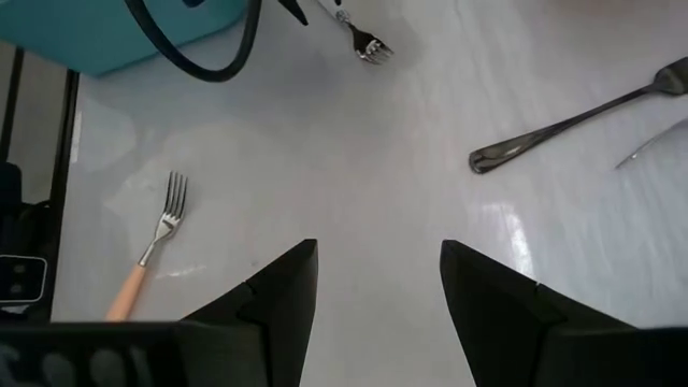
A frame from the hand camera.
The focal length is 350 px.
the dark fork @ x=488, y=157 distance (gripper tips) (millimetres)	189
